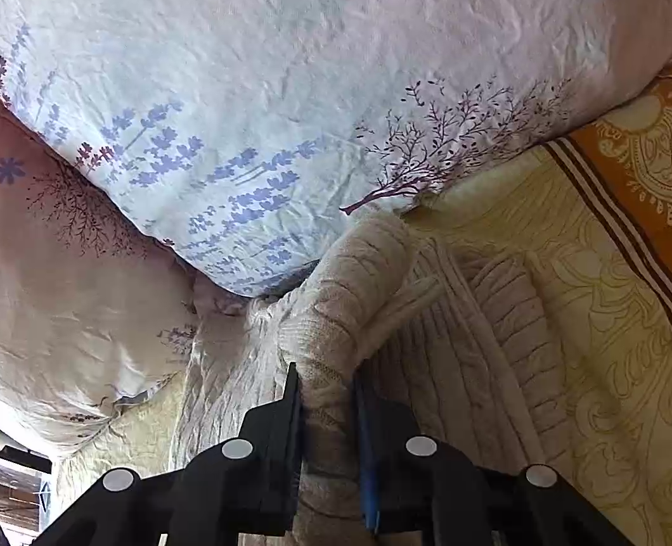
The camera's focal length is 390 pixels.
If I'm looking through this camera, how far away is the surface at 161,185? 19.9cm.
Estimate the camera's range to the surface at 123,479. The camera is 6.3cm from the surface at 123,479.
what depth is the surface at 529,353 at Roughly 14.2cm from the viewpoint.
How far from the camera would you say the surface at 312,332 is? Maybe 11.5cm.
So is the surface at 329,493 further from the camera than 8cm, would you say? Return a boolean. true
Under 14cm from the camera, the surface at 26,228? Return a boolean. false
